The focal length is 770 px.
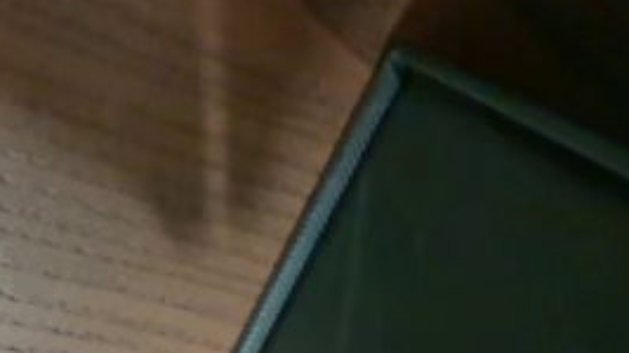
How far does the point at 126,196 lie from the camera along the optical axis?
4.23 inches

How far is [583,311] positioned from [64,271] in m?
0.070

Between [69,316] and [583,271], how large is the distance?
0.071m

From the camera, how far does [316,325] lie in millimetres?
126

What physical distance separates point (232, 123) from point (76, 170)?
23 mm

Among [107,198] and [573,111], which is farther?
[573,111]

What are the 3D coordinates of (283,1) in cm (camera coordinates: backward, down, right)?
(-10.6, -2.4, -0.5)

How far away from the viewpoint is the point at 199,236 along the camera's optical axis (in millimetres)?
116

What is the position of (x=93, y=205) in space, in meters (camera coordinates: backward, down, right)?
(-0.106, 0.004, -0.032)

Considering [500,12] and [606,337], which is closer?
[606,337]

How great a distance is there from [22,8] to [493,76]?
0.075 m

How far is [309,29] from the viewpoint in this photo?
11.0cm

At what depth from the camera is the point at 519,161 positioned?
0.358 feet

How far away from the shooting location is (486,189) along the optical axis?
11.1 centimetres

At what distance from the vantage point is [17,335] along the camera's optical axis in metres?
0.109

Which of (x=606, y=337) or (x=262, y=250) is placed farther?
(x=262, y=250)

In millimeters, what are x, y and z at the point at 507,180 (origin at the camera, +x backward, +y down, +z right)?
(-110, 1, 26)

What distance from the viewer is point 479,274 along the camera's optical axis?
108mm

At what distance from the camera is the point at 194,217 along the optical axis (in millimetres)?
114

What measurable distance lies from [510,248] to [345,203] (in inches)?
1.14

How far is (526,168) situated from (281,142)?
34 millimetres
